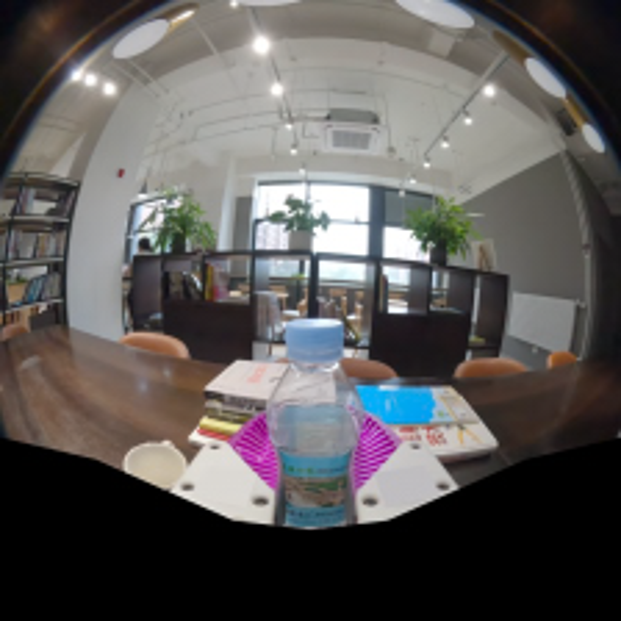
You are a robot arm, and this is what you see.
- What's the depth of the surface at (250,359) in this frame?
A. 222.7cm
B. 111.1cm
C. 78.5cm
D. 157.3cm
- D
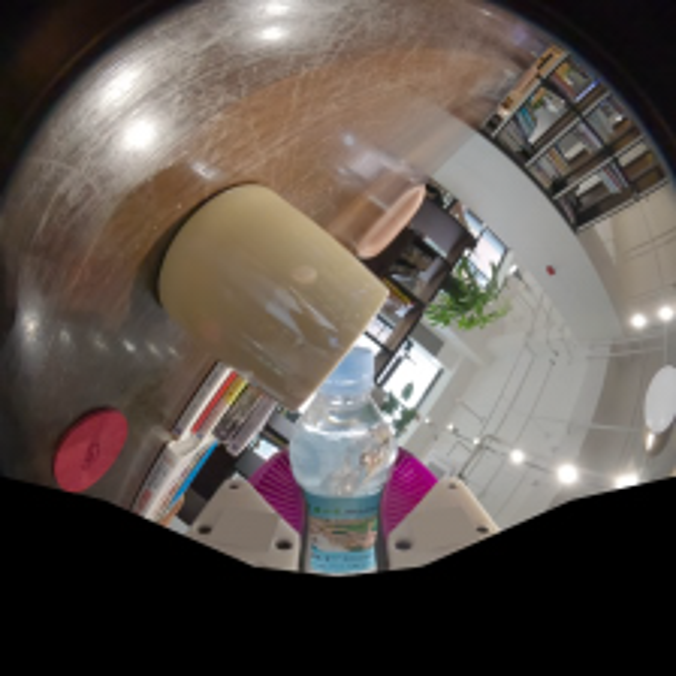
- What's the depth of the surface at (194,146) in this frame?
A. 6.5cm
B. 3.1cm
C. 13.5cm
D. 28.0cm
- A
